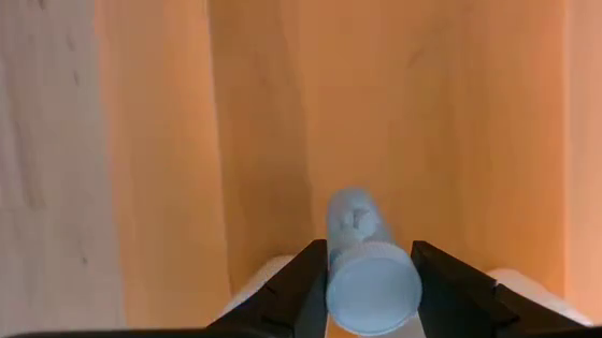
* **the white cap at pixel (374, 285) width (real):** 24 mm.
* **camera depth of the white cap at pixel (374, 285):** 90 mm.
